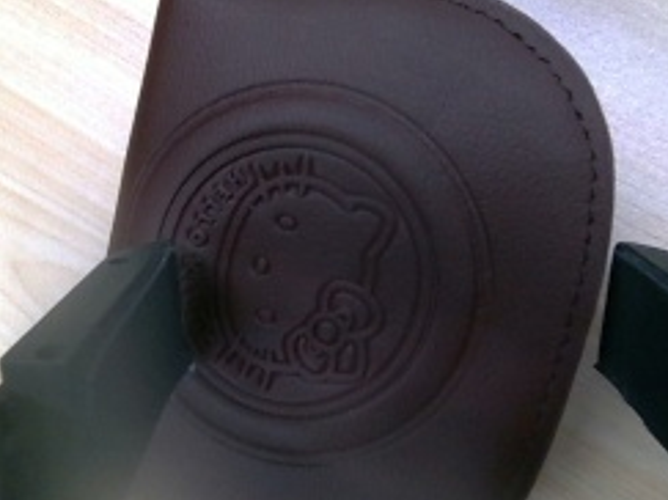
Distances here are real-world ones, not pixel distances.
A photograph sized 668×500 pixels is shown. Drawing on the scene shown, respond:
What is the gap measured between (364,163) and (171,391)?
0.165 ft

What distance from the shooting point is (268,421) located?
0.102 m

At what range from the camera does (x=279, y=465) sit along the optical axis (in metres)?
0.101

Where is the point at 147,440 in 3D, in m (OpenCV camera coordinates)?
(-0.025, 0.025, 0.080)

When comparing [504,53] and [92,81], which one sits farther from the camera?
[92,81]

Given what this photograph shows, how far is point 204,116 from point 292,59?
0.018m

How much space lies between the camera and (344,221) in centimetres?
9.7

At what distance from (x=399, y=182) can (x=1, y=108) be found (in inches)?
4.29

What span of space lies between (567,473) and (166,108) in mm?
103

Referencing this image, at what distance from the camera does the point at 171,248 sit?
0.104 meters

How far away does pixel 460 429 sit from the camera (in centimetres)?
9.4

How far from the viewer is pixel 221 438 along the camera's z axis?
10.4 cm

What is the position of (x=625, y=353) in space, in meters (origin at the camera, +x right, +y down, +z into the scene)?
(0.043, 0.015, 0.088)

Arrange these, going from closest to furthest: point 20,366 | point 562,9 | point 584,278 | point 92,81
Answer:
point 20,366 → point 584,278 → point 562,9 → point 92,81

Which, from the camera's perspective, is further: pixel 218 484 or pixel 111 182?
pixel 111 182

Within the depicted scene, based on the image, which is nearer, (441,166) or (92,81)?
(441,166)

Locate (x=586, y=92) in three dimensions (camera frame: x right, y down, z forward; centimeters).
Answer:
(3.8, -2.4, 8.8)

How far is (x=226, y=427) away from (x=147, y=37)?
3.45 inches

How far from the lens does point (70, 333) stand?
6.9 cm

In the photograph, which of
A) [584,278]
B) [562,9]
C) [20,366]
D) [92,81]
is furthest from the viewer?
[92,81]

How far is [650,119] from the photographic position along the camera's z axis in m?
0.109

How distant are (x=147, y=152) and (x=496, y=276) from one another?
6.3cm

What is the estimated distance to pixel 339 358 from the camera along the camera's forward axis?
0.098 metres
